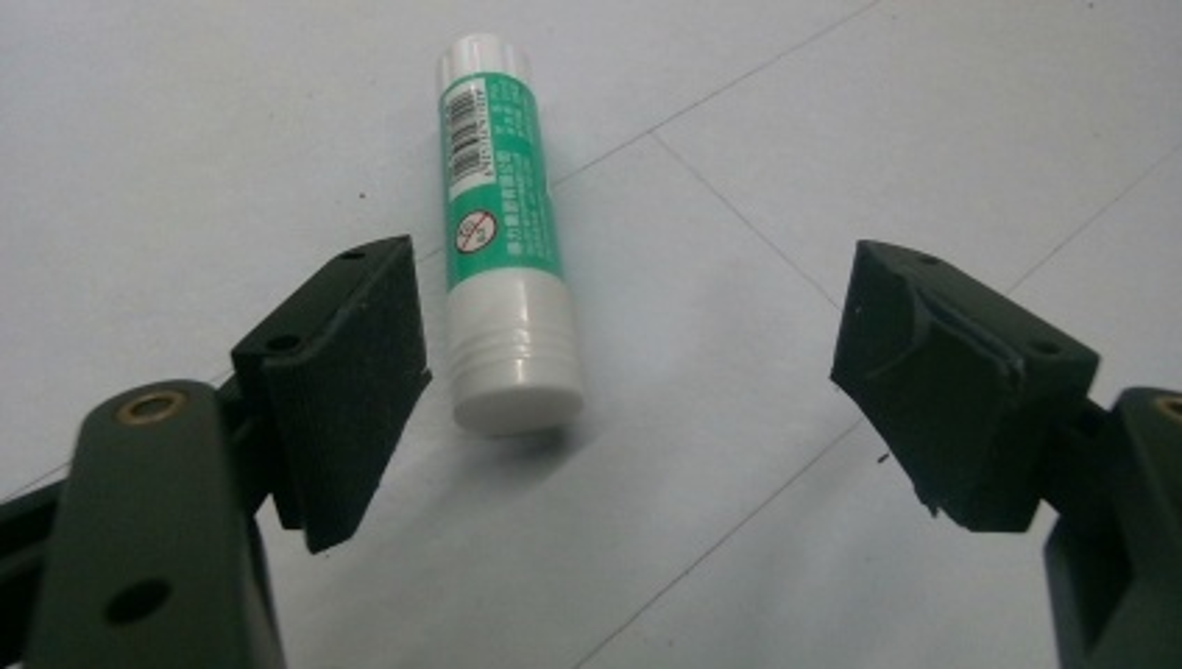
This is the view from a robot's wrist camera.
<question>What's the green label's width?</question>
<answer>2.2 cm.</answer>
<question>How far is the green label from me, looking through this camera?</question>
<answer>12.9 cm.</answer>
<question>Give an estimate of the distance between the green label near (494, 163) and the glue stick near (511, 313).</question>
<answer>3.7 cm.</answer>
